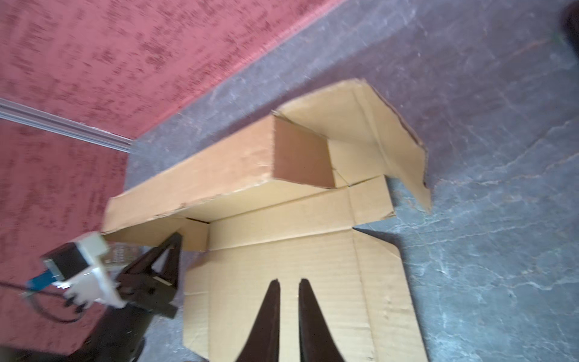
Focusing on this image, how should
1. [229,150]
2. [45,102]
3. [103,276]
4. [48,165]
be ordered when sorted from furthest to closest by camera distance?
1. [48,165]
2. [45,102]
3. [103,276]
4. [229,150]

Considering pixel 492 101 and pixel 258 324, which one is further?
pixel 492 101

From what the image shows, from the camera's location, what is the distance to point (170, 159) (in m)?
0.522

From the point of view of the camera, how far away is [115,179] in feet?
2.267

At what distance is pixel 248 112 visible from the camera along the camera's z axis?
1.293 feet

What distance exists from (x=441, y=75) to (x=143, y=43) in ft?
1.641

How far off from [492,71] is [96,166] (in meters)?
0.941

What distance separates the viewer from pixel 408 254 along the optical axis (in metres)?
0.214

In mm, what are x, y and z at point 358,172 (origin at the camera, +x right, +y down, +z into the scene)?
(83, -4, 232)

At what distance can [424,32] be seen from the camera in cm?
24.8

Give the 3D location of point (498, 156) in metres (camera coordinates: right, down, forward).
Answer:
(0.201, -0.018, 0.191)

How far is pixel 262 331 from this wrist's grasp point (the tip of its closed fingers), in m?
0.029

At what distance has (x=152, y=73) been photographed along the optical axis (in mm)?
464

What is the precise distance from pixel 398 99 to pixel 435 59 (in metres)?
0.054

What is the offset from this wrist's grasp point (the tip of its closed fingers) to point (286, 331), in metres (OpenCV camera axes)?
(0.001, 0.141, 0.172)

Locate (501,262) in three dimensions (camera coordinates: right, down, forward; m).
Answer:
(0.188, 0.070, 0.177)

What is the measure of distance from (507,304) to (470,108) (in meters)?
0.171

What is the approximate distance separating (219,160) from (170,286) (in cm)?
23.1

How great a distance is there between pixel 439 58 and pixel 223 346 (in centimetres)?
47.3

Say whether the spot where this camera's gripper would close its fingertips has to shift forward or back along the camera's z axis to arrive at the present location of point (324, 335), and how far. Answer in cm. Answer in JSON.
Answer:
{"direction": "back", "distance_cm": 1.8}

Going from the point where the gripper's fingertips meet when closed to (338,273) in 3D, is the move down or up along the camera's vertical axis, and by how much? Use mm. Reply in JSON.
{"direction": "down", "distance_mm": 61}

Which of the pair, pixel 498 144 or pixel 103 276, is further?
pixel 103 276

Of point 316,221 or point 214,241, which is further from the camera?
point 214,241

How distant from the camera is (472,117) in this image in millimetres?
207

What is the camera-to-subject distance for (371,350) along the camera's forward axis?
0.701 feet

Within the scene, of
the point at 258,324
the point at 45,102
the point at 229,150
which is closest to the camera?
the point at 258,324

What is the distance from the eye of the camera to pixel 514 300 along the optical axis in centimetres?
16.9
